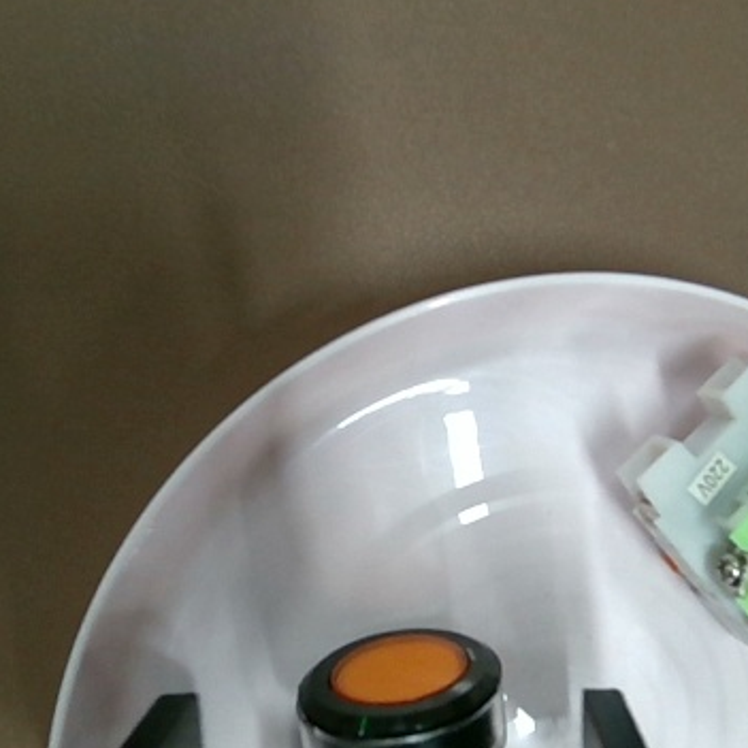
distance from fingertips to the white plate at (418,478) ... 52 millimetres
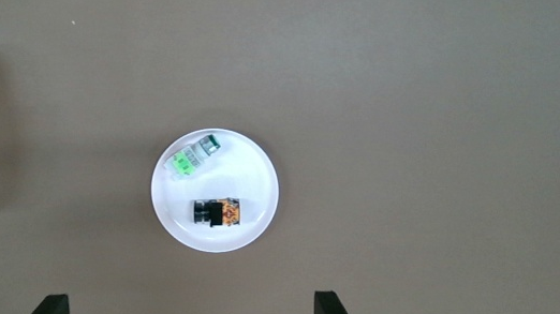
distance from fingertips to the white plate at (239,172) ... 448 millimetres
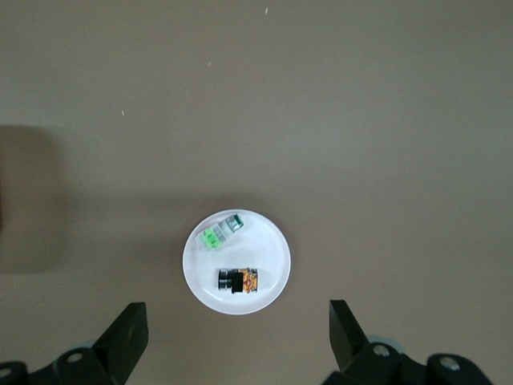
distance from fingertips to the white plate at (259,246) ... 376 millimetres
